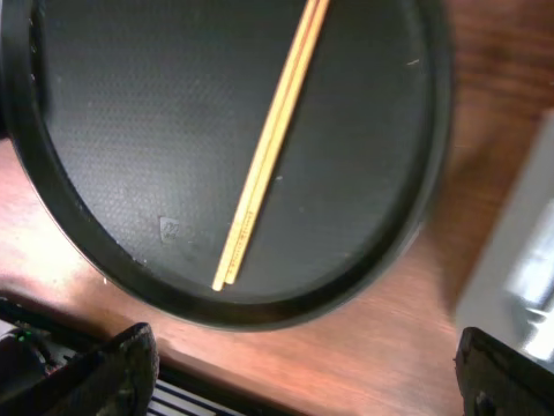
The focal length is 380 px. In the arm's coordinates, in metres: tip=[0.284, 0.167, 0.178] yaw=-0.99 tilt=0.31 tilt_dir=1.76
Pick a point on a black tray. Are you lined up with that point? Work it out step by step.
Black tray: pixel (137, 79)
Where the gripper would land: (381, 181)
Offset right in the image ≈ -0.196 m
Offset up in the image ≈ 0.068 m
Image right, in the arm's axes = (cos(yaw), sin(yaw)) = (cos(-0.99), sin(-0.99)) = (0.549, -0.836)
Image up, in the arm's axes = (-sin(yaw), cos(yaw)) = (0.836, 0.549)
Move = offset right × image right + offset up × image up = -0.196 × (0.549, -0.836) + 0.068 × (0.836, 0.549) = (-0.051, 0.201) m
Goal = tip + move = (0.284, 0.167) + (-0.051, 0.201) = (0.233, 0.368) m
Length of the move = √((-0.051)² + 0.201²) = 0.207 m
Lined up (within 0.02 m)? 0.207 ≥ 0.02, so no
